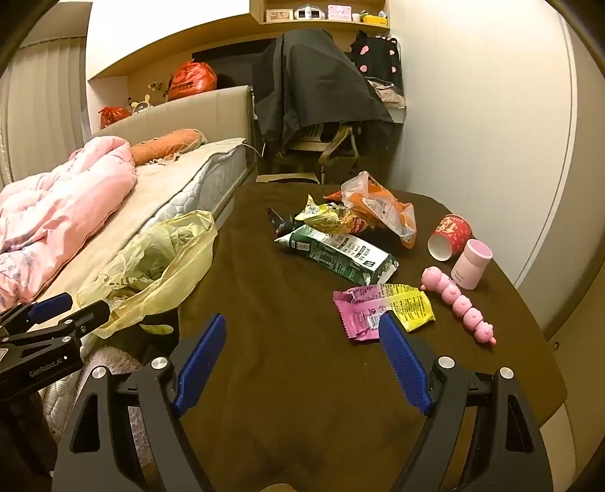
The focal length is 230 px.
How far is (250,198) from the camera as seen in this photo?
49.6cm

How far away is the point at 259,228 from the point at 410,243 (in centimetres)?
25.9

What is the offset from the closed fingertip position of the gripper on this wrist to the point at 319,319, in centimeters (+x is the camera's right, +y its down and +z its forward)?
(1.8, 3.8, 13.2)

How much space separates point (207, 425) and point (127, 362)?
0.228 meters

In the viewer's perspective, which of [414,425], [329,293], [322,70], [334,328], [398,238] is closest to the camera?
[414,425]

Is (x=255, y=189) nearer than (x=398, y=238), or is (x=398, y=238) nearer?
(x=398, y=238)

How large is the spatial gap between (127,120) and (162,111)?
13.68 inches

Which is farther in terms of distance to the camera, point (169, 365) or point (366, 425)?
point (366, 425)

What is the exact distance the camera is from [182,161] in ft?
2.912

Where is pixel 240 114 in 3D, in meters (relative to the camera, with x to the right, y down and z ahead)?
(-0.356, -0.807, 1.151)

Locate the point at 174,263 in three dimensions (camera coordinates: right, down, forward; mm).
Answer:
(-177, 12, 290)

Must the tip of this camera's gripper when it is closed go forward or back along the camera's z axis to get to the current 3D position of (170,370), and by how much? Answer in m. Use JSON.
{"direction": "back", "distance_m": 0.064}

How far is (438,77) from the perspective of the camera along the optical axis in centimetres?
68.6

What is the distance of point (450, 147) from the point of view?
2.451 ft

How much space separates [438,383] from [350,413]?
14.8 cm

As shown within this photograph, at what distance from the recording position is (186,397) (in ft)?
0.198

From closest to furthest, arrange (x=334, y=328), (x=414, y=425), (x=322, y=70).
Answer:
(x=414, y=425), (x=334, y=328), (x=322, y=70)

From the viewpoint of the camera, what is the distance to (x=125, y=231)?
418 millimetres

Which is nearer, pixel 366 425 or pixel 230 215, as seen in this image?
pixel 366 425

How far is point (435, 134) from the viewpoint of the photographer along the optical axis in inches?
33.59

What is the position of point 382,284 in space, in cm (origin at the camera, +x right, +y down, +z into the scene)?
(9.9, 3.7, 27.4)

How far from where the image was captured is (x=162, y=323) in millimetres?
292

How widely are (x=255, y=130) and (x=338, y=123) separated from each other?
528 millimetres

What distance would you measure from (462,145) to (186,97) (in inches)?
59.24

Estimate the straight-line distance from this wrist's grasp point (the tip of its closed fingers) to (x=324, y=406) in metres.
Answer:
0.115

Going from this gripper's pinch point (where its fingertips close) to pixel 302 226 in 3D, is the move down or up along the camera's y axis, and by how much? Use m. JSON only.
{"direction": "up", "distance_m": 0.081}

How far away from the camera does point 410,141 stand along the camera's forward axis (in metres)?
1.155
